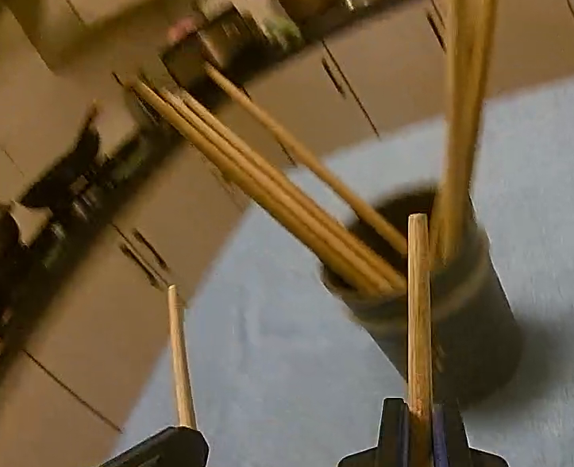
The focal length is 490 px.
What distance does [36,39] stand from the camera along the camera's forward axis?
1.55 meters

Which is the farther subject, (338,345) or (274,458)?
(338,345)

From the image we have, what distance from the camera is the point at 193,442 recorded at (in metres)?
0.17

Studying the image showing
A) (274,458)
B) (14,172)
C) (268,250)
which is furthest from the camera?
(14,172)

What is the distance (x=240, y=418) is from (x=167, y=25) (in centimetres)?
218.5

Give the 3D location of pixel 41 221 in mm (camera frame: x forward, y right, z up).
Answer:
(1508, -841, 59)

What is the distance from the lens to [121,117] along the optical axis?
1872 mm

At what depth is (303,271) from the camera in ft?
1.48

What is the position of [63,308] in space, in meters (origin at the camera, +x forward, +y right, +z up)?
(0.991, -0.503, -0.146)

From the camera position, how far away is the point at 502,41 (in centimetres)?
122.5

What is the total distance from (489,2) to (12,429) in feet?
3.36

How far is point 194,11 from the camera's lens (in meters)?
2.09

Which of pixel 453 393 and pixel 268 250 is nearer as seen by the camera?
pixel 453 393

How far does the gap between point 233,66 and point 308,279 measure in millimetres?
1374

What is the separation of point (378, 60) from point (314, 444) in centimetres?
133.6

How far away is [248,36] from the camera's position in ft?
5.38

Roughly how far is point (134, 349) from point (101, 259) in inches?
8.81

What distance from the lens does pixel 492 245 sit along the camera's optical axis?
1.068 ft

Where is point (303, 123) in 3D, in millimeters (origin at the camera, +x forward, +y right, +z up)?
(1661, 47, 377)

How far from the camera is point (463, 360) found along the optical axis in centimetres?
22.2

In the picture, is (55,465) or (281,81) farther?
(281,81)

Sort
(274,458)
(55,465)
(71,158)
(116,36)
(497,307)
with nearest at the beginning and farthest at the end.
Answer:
(497,307) → (274,458) → (55,465) → (71,158) → (116,36)

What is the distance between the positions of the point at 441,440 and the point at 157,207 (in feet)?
4.07
